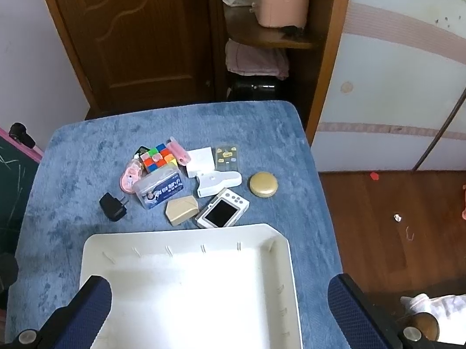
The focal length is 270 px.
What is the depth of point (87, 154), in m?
0.589
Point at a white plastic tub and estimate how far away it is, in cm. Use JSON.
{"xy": [203, 321], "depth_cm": 39.8}
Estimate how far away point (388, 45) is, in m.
0.666
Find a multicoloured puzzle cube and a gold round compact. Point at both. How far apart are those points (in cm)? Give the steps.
Multicoloured puzzle cube: pixel (156, 157), depth ≈ 50.2 cm
Gold round compact: pixel (264, 184), depth ≈ 50.2 cm
Difference across the image ≈ 20.9 cm
Depth difference = 50.2 − 50.2 = 0.0 cm
Straight-line distance = √(difference across the image² + depth difference²) = √(20.9² + 0.0²) = 20.9 cm
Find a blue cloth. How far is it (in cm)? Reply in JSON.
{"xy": [85, 157], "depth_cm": 58.6}
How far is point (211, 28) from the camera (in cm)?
119.0
